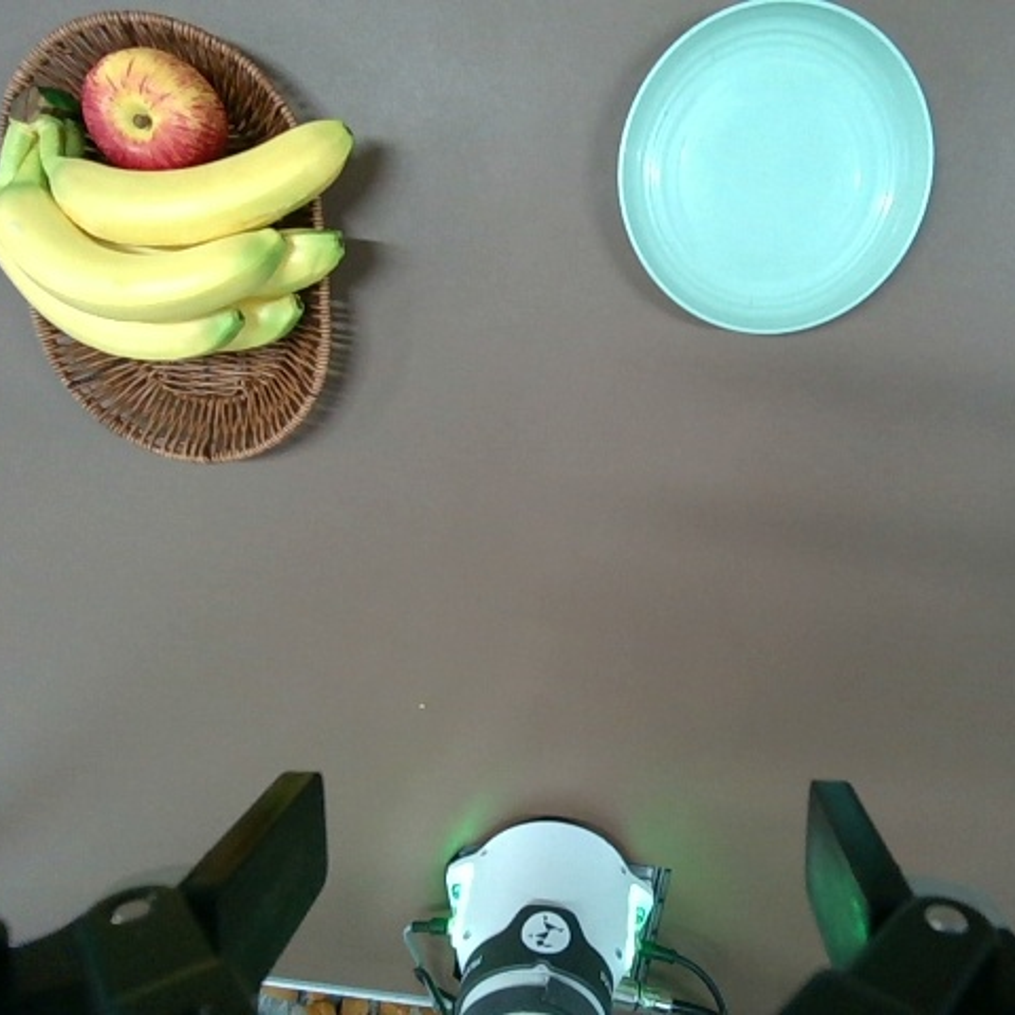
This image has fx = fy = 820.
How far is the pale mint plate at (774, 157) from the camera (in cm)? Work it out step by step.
Real size ≈ 19.7 cm
Opposite edges: (620, 167), (931, 167)
Size in the image = 931 - 620 = 311 px
Distance from the camera = focal length · real size / size in the image = 820 · 19.7 / 311 = 51.9 cm
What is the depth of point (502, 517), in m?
0.628
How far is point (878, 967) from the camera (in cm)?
9.4
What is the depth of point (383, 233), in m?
0.558
